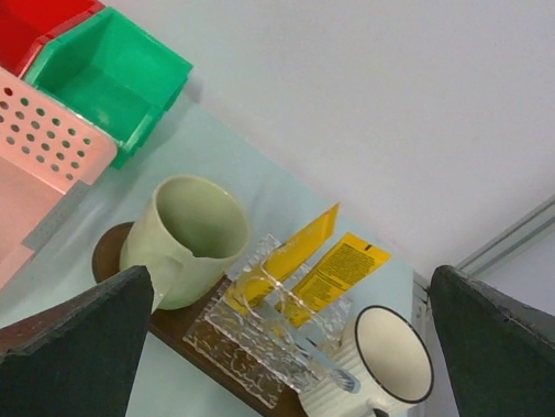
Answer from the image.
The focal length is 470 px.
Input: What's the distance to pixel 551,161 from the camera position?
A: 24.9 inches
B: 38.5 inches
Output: A
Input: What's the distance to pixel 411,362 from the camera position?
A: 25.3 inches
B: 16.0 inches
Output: B
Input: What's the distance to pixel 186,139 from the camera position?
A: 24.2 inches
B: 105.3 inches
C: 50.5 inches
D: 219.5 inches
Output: A
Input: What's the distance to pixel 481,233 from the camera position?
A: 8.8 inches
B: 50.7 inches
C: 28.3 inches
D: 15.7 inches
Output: C
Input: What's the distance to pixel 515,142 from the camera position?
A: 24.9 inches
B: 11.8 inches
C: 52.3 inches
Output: A
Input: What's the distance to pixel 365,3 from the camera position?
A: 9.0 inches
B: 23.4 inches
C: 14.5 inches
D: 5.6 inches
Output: B
